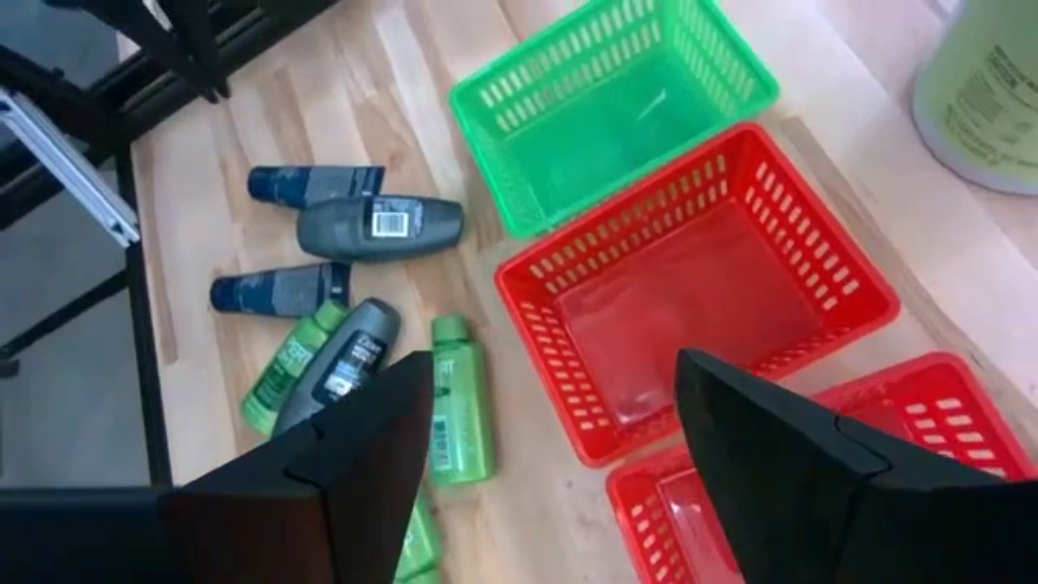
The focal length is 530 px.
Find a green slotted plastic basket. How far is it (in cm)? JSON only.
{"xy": [639, 75], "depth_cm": 34.3}
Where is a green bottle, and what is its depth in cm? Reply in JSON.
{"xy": [315, 326], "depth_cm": 35.3}
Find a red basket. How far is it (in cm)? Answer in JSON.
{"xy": [711, 265], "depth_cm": 30.0}
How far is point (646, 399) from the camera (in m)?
0.29
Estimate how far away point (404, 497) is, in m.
0.09
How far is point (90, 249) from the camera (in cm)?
182.6
